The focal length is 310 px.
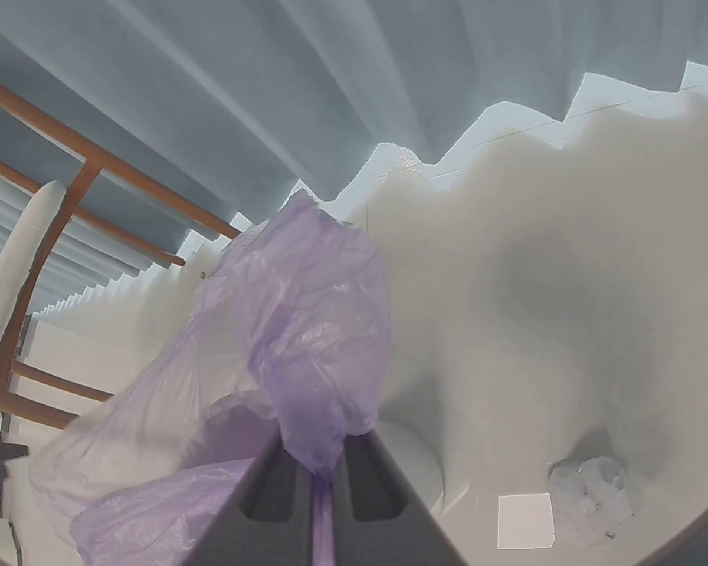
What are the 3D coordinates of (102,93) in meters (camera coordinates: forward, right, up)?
(0.306, -0.366, 0.270)

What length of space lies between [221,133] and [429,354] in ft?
1.600

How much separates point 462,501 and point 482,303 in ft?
0.831

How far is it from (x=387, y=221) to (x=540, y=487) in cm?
43.7

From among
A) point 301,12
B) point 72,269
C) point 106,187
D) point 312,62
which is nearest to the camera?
point 301,12

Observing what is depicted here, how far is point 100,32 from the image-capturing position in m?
0.251

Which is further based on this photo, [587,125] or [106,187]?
[106,187]

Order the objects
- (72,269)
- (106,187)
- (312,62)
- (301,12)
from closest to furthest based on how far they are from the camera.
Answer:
1. (301,12)
2. (312,62)
3. (106,187)
4. (72,269)

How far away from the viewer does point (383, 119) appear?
0.463 m

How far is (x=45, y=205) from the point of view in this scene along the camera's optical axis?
0.956ft

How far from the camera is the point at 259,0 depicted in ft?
0.913

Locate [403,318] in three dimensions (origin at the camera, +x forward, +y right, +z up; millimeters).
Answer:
(455, 74, -52)

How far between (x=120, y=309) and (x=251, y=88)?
97.4 centimetres

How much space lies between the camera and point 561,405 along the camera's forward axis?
0.308 metres

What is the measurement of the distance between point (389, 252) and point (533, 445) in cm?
34.0

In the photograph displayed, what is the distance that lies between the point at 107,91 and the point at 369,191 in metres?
0.470

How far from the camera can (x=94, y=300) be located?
109.6 cm

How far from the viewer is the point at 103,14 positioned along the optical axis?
0.238 m

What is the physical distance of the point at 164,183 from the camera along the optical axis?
48.6 cm

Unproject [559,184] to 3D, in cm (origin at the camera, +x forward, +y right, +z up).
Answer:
(38.0, 29.6, 13.2)

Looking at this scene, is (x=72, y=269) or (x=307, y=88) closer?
(x=307, y=88)

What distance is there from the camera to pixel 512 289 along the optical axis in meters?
0.385

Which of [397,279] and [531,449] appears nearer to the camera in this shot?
[531,449]
